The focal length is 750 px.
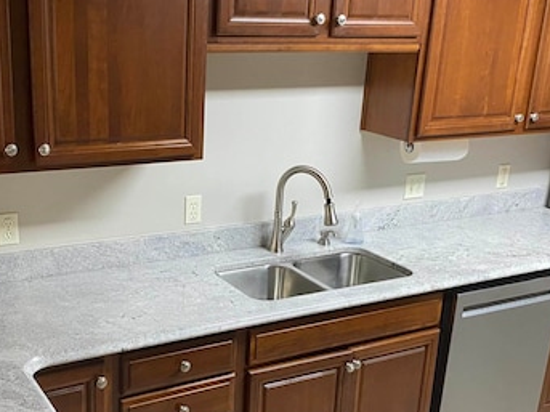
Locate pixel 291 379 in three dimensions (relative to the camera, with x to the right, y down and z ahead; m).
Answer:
(0.05, 0.57, 2.43)

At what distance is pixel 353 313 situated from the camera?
2.50 m

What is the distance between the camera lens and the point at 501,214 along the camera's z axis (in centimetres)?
355

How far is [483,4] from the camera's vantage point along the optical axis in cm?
275

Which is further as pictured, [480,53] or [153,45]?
[480,53]

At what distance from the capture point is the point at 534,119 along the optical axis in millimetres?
3051

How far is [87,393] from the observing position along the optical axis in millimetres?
2042

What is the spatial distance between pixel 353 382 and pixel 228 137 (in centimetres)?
97

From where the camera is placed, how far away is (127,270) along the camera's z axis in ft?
8.38

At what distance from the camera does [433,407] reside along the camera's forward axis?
2.84 metres

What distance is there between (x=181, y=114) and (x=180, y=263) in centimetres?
64

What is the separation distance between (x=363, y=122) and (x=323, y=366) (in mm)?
1023

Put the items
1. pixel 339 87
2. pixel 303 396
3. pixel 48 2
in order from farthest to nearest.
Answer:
1. pixel 339 87
2. pixel 303 396
3. pixel 48 2

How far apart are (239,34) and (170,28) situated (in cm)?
25

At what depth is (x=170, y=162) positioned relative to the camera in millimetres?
2494

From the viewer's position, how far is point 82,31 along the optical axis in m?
2.01

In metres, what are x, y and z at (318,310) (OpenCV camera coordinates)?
(0.14, 0.33, 2.38)

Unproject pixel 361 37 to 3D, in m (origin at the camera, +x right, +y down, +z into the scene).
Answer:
(0.28, -0.55, 2.53)

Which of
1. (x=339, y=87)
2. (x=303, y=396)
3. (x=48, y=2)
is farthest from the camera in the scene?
(x=339, y=87)

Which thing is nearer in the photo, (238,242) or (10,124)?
(10,124)

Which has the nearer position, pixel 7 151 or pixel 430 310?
pixel 7 151

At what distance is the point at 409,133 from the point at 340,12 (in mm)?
564

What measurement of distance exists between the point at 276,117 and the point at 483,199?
120 centimetres
